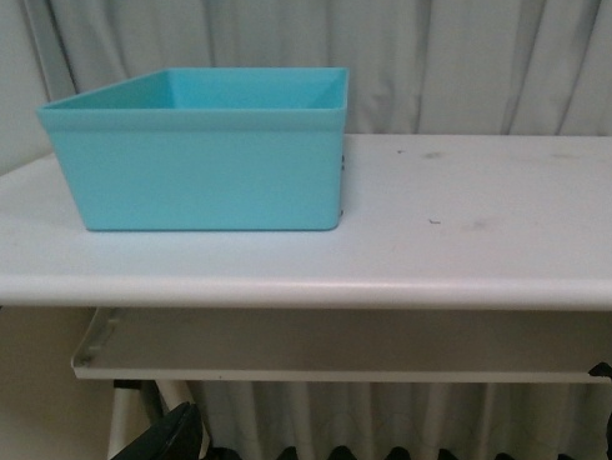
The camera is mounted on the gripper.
so is the teal bin seen at (170, 168) left of the tool tip or what
True or false?
true
Determine if the end effector, advanced 0.6m along its pointing direction, would still be short of the teal bin seen at (170, 168). True or false?
false
